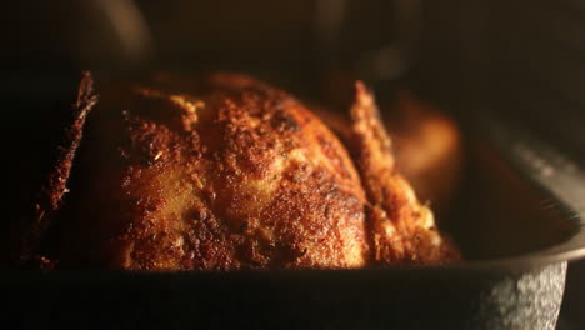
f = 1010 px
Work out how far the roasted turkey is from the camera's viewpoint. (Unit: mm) 555 mm
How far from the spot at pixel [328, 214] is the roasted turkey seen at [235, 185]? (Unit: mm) 55 mm
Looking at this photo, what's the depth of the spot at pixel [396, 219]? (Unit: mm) 603 mm
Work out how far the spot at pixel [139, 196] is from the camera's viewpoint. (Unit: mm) 541 mm
